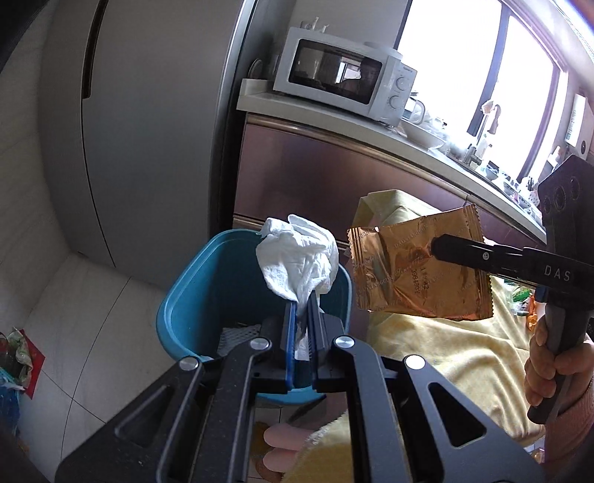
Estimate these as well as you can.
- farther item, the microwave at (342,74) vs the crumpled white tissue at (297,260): The microwave.
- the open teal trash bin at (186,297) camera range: 23.2 cm.
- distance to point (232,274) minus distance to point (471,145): -57.7 cm.
